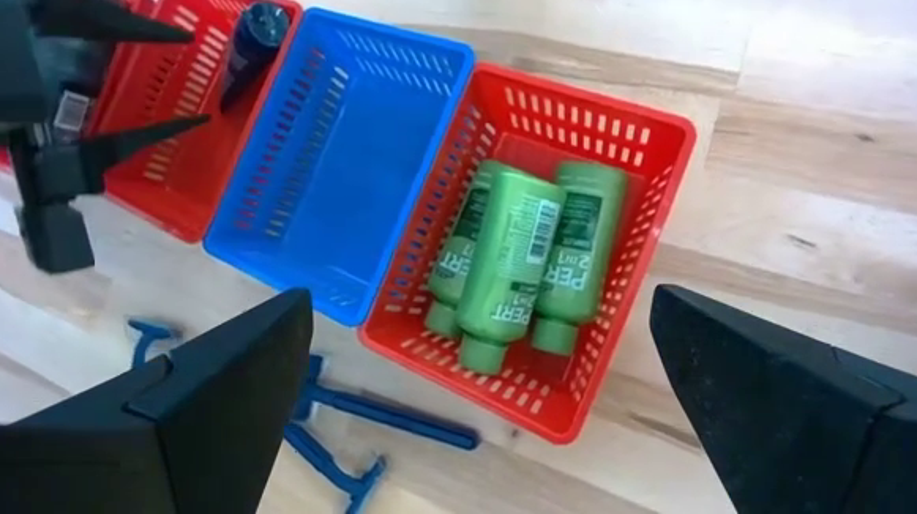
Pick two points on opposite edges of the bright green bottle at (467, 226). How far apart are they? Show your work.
True size ≈ 9.6 cm
Edges: (437, 331), (488, 159)
Size in the image = √((488 − 437)² + (331 − 159)²) = 179 px
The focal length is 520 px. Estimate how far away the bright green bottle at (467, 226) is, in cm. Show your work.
Depth = focal length × true size / size in the image = 520 × 9.6 / 179 = 27.9 cm
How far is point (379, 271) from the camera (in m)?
0.248
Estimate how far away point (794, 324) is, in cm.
24.9
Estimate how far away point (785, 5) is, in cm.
27.3
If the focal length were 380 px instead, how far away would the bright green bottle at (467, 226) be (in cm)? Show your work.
Depth = focal length × true size / size in the image = 380 × 9.6 / 179 = 20.4 cm
